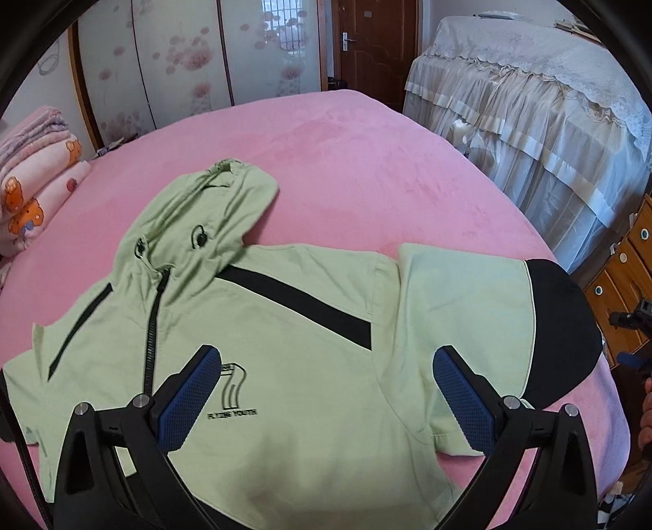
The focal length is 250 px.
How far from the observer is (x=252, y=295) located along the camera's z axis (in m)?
0.268

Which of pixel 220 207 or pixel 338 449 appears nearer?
pixel 338 449

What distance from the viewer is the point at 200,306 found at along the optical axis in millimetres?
266

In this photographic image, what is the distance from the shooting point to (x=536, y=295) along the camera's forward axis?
0.792ft

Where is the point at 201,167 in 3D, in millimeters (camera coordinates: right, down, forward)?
(-306, -271, 530)

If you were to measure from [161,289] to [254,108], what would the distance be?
100.9 cm

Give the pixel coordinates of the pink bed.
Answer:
(366, 163)

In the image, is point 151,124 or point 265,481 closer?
point 265,481

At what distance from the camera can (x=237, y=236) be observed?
0.294 metres

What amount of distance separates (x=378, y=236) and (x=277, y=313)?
16.3 cm

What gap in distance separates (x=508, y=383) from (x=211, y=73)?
219.0 cm

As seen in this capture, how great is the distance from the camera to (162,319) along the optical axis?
0.829 ft

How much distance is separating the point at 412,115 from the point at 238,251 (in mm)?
1659

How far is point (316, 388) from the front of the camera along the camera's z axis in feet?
0.661

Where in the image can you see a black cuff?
(562, 326)

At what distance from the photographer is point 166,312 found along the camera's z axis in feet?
0.849

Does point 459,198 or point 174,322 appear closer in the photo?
point 174,322

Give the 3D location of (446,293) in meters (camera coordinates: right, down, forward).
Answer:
(0.126, 0.018, 0.236)

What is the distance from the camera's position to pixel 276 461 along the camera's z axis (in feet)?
0.529
